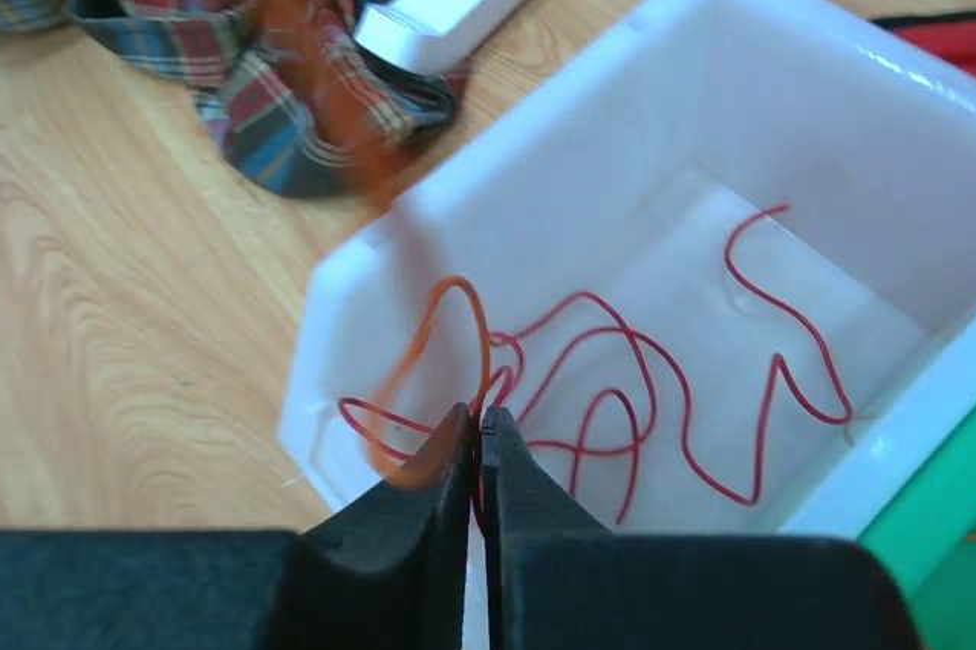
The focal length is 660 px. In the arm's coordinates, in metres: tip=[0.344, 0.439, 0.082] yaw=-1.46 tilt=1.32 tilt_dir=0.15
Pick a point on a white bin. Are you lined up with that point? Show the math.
White bin: pixel (745, 103)
Where the gripper would land if it went straight down: (516, 486)
Gap right in the image: about 0.077 m
Gap up in the image: about 0.107 m
Image right, in the arm's axes = (cos(yaw), sin(yaw)) = (cos(-1.46), sin(-1.46)) = (0.111, -0.994)
Image up, in the arm's axes = (-sin(yaw), cos(yaw)) = (0.994, 0.111)
Move = gap right * image right + gap up * image up = 0.077 * (0.111, -0.994) + 0.107 * (0.994, 0.111) = (0.115, -0.065) m
Goal = tip + move = (0.344, 0.439) + (0.115, -0.065) = (0.459, 0.374) m
Distance to move = sqrt(0.115^2 + (-0.065)^2) = 0.132 m
Lined up (within 0.02 m)? 0.132 >= 0.02, so no
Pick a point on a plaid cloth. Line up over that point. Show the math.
Plaid cloth: pixel (178, 20)
Where the gripper would land if it went straight down: (516, 486)
Gap right in the image: about -0.138 m
Gap up in the image: about 0.190 m
Image right, in the arm's axes = (cos(yaw), sin(yaw)) = (cos(-1.46), sin(-1.46)) = (0.111, -0.994)
Image up, in the arm's axes = (-sin(yaw), cos(yaw)) = (0.994, 0.111)
Move = gap right * image right + gap up * image up = -0.138 * (0.111, -0.994) + 0.190 * (0.994, 0.111) = (0.174, 0.158) m
Goal = tip + move = (0.344, 0.439) + (0.174, 0.158) = (0.518, 0.597) m
Distance to move = sqrt(0.174^2 + 0.158^2) = 0.235 m
Lined up before the move (within 0.02 m)? 0.235 >= 0.02, so no
